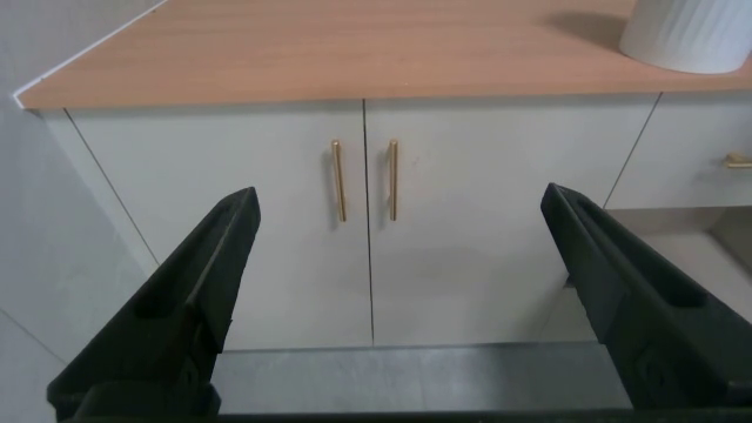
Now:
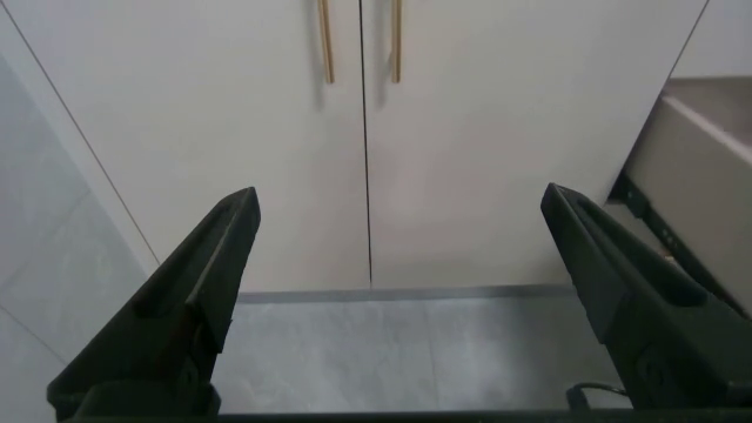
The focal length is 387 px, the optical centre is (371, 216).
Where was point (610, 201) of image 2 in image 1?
[567, 283]
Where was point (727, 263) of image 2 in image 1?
hidden
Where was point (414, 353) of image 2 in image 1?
[408, 395]
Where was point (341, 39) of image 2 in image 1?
[351, 190]
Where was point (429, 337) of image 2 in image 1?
[421, 382]
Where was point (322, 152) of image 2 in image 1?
[335, 256]
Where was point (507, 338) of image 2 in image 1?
[487, 383]
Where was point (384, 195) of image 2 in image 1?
[384, 282]
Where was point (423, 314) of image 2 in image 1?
[417, 360]
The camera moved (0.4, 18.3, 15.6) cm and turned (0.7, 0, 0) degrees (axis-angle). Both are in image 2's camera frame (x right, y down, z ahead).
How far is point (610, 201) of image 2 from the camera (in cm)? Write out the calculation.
In image 1: (567, 283)
Lens distortion: small
Corrected for the turn = (567, 283) rotated by (-0.7, 0, 0) degrees = (567, 288)
Parallax in y = 288 - 201 = 87 px
Pixels from centre = 288 - 216 = 72 px
Depth = (focal length · move down - pixels from centre · move ahead) / parallax = (387 · 18.3 - 72 · 15.6) / 87 = (7082.1 - 1123.2) / 87 = 5958.9 / 87 = 68.5 cm
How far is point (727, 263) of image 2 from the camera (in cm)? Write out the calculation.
In image 1: hidden, so can't triangulate
Depth by eye ≈ 46.5 cm
